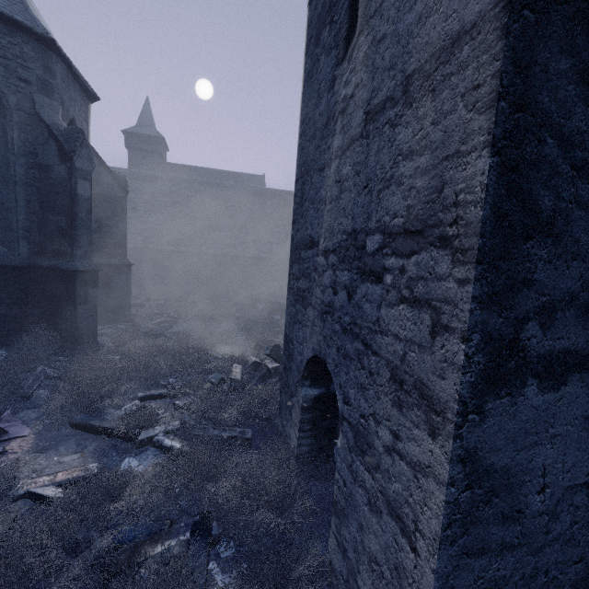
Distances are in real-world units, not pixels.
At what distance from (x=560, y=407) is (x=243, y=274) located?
2027 cm

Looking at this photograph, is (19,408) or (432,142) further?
(19,408)

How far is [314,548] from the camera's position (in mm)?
2760

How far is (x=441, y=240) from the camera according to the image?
5.00 feet

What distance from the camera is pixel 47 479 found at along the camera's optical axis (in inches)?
138

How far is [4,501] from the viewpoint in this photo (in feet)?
10.8

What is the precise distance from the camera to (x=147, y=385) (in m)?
6.12

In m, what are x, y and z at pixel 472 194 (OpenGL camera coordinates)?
(0.82, 0.46, -1.35)

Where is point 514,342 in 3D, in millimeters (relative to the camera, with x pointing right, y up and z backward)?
(1073, -235, -1434)

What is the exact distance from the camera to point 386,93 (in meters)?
2.09

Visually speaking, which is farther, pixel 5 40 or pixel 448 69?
pixel 5 40

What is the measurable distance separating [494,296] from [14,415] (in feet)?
22.3

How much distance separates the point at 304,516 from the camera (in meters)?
3.15

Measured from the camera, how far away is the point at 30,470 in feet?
12.3

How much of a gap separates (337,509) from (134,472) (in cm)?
252

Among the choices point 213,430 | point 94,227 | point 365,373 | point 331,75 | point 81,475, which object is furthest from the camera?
point 94,227

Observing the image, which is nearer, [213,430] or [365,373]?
[365,373]

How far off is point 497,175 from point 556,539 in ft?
6.78

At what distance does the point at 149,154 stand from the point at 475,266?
132ft

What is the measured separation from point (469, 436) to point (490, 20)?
1.90m

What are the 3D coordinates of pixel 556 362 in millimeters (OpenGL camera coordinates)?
(1354, -350, -1523)

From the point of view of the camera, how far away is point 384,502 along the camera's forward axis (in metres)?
1.91

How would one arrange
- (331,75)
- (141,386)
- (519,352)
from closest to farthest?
(519,352)
(331,75)
(141,386)
